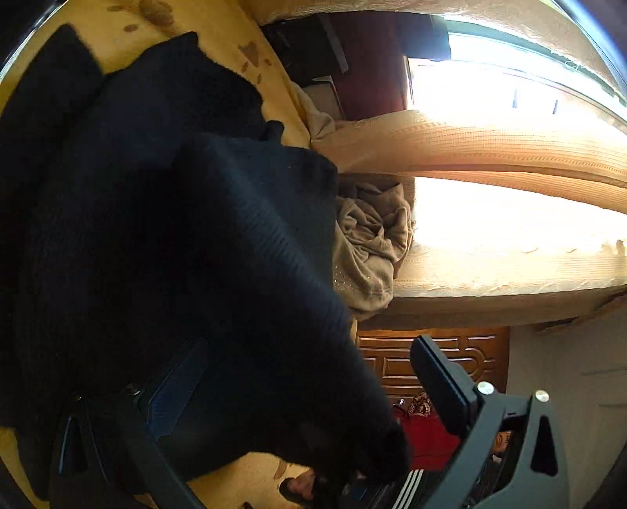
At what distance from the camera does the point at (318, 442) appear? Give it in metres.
0.086m
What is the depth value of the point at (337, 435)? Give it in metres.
0.085m
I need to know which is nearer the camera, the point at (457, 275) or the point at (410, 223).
the point at (410, 223)
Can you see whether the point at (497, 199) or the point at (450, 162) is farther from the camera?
the point at (497, 199)
